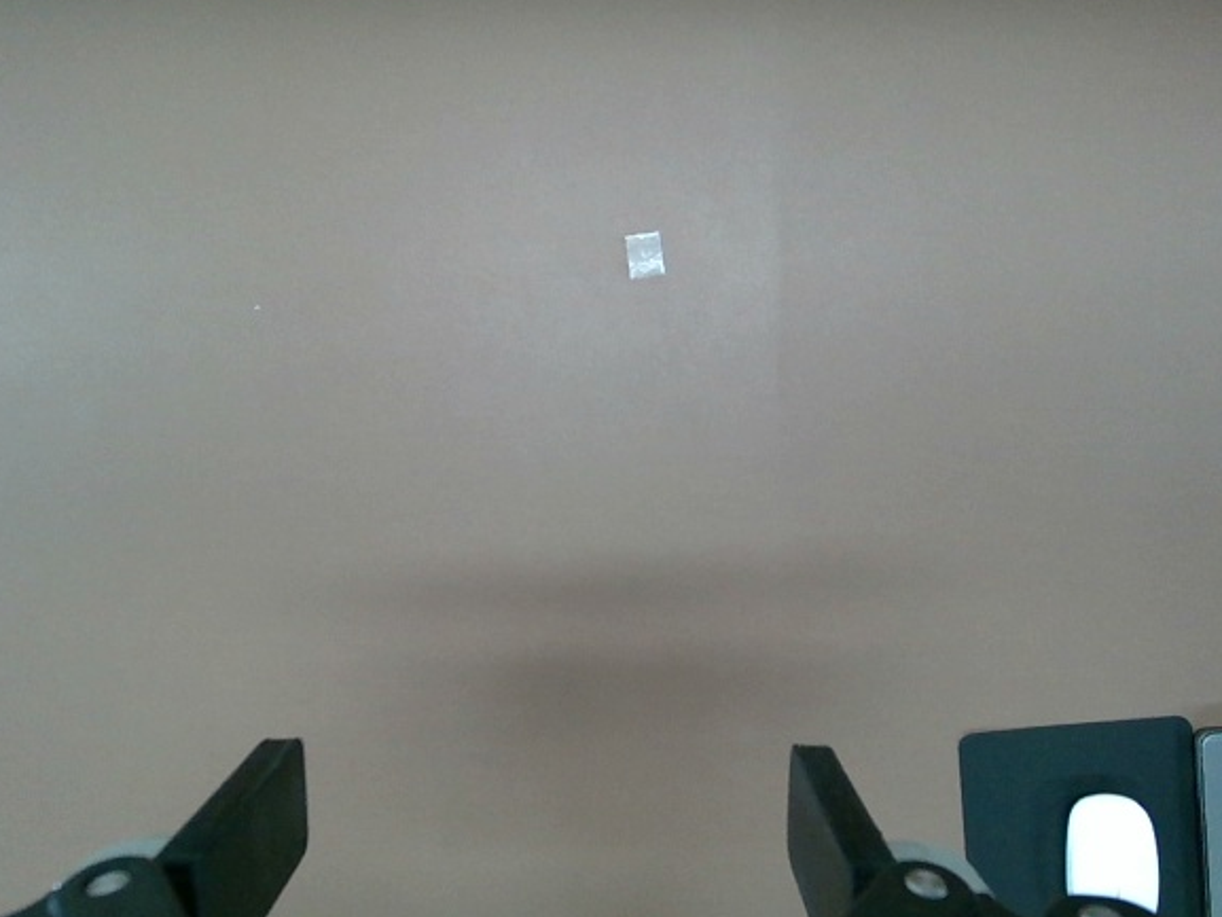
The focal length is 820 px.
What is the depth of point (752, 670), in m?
0.591
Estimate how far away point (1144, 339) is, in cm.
55.8
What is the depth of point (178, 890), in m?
0.113
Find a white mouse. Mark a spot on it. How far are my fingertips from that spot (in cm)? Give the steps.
Where the fingertips would meet: pixel (550, 762), depth: about 16.4 cm
White mouse: pixel (1110, 833), depth: about 57.1 cm
Ahead = object depth - fingertip depth = 57.1 - 16.4 = 40.7 cm
Right of the fingertips: about 36.8 cm
Down from the fingertips: about 20.6 cm
Straight-line distance = sqrt(ahead^2 + right^2 + down^2) = sqrt(40.7^2 + 36.8^2 + 20.6^2) = 58.6 cm
